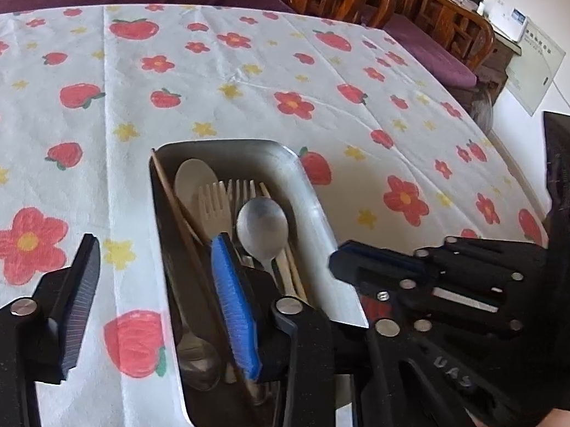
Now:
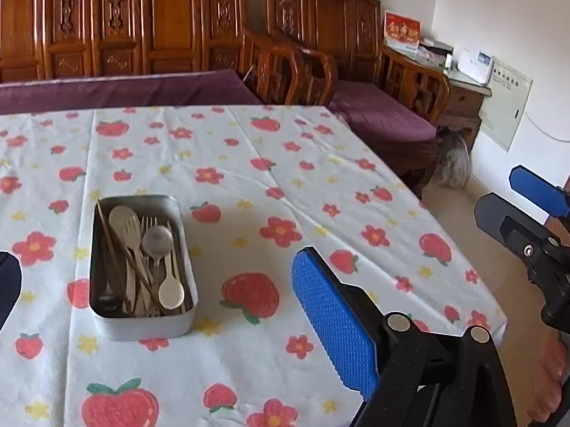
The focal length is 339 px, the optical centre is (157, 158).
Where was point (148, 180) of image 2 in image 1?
[209, 106]
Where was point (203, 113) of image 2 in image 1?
[254, 18]
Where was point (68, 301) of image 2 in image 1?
[111, 363]
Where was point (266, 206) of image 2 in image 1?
[379, 158]
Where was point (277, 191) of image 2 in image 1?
[383, 135]
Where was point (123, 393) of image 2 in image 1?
out of view
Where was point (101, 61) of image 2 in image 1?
out of view
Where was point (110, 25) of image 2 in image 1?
out of view
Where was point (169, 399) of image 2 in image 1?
out of view
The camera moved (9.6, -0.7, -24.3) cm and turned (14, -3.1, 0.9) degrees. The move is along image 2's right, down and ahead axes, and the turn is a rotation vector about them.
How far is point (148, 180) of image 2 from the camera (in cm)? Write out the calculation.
Same point in image 1: (209, 106)
Lens distortion: small
With the camera's turn undone = (209, 106) rotated by (-14, 3.1, -0.9) degrees = (227, 188)
Parallax in x = 227 - 148 = 79 px
Pixels from centre = 227 - 157 = 70 px
Depth = (focal length · move right - pixels from centre · move ahead) / parallax = (339 · 9.6 - 70 · (-24.3)) / 79 = (3254.4 - (-1701)) / 79 = 4955.4 / 79 = 62.7 cm
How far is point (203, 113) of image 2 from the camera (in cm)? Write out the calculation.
Same point in image 1: (254, 18)
Lens distortion: too large to triangulate
Depth by eye ≈ 87.0 cm
